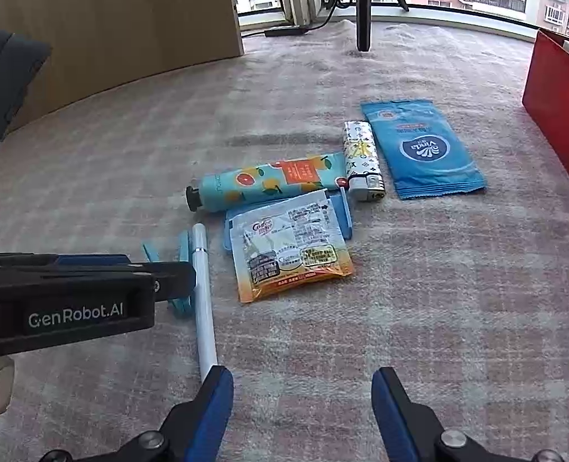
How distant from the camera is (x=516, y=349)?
0.137 metres

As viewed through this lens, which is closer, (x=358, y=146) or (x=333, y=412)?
(x=333, y=412)

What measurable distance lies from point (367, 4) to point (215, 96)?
0.225 m

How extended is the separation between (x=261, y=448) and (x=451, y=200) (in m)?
0.184

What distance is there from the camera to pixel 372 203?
0.214 metres

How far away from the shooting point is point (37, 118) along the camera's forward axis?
1.762 feet

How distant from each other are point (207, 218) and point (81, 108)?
1.398ft

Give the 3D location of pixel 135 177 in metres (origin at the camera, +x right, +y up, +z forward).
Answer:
(-0.133, 0.052, 0.286)

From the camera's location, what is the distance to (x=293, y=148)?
0.265 metres

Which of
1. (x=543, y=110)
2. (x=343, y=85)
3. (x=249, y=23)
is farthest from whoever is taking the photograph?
(x=249, y=23)

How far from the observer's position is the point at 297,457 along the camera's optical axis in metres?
0.126

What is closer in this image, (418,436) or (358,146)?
(418,436)

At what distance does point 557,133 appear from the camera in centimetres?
21.8

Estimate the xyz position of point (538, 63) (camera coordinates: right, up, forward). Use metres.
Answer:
(0.226, 0.167, 0.224)

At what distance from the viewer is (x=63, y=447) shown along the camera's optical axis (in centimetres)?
14.0

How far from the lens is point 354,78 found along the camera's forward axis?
0.335 meters

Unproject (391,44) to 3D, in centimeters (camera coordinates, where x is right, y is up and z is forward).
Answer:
(13.8, 25.9, 40.2)

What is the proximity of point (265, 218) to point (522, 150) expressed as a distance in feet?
0.716

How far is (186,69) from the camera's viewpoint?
450 mm

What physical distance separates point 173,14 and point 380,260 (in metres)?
0.453

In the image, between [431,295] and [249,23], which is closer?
[431,295]

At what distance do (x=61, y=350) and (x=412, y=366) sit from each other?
215mm

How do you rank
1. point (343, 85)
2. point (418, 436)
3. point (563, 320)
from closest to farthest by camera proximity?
point (418, 436), point (563, 320), point (343, 85)
